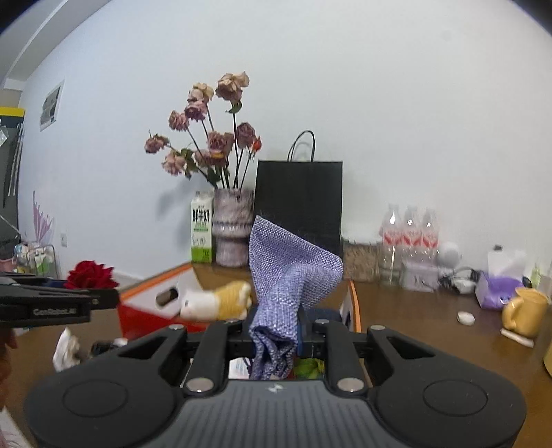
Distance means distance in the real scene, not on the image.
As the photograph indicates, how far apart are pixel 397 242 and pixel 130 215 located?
1074 mm

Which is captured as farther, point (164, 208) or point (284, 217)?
point (164, 208)

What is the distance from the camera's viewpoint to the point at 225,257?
31.22 inches

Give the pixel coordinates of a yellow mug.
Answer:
(524, 312)

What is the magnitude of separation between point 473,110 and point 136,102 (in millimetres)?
1388

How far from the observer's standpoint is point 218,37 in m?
0.768

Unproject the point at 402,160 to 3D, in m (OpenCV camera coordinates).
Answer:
(0.391, -0.274, 0.694)

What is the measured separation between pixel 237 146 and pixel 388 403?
71.1cm

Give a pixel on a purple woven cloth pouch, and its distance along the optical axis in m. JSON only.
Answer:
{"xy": [289, 272], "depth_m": 0.139}

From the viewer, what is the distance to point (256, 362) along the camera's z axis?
10.0 centimetres

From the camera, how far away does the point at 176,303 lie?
1.436 ft

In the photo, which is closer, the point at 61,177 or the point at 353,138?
the point at 353,138

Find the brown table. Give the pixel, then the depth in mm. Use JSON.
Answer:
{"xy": [431, 330], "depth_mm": 397}

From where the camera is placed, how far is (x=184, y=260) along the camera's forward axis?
975mm

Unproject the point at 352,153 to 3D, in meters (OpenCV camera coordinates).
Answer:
(0.234, -0.296, 0.736)

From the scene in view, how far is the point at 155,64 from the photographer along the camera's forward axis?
2.843 feet

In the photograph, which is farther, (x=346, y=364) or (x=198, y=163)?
(x=198, y=163)

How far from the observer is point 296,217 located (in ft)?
2.327

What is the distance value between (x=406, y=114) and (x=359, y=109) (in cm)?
15.5

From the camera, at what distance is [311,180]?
68.0 cm
